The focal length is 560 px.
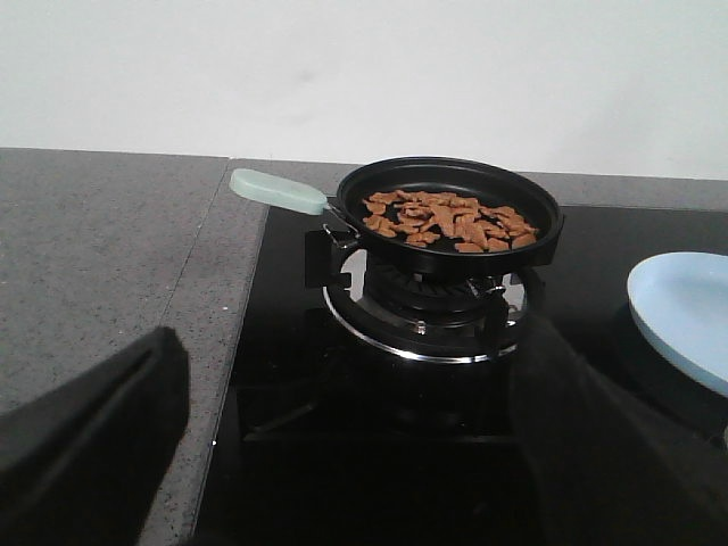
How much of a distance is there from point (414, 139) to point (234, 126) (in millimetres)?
215

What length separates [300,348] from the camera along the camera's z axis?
393 mm

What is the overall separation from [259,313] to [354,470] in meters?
0.154

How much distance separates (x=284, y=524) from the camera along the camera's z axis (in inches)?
11.12

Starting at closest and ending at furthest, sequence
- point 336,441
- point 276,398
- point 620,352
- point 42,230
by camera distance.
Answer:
point 336,441 → point 276,398 → point 620,352 → point 42,230

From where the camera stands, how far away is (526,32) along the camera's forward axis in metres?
0.616

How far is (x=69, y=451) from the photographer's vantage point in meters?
0.072

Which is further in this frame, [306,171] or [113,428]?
[306,171]

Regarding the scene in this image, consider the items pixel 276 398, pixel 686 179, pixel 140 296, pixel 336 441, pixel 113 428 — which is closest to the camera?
pixel 113 428

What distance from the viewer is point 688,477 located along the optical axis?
0.068 metres

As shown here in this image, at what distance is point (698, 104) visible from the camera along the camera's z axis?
0.668 m

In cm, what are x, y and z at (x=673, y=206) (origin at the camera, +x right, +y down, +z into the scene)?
(35.2, -4.7, 64.1)

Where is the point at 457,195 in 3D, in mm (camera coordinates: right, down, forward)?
(79, -45, 475)

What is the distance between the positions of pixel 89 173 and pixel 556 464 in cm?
63.2

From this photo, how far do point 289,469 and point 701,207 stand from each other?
565 mm

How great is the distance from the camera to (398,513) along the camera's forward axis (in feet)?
0.957

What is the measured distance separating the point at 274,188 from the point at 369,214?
102mm

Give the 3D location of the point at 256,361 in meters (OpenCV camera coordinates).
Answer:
(-0.074, 0.077, 0.380)

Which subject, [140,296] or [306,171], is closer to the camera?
[140,296]

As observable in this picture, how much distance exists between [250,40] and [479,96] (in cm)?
26.6

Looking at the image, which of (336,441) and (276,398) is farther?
(276,398)

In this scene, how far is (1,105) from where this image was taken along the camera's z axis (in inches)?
25.03

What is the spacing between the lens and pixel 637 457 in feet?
0.249
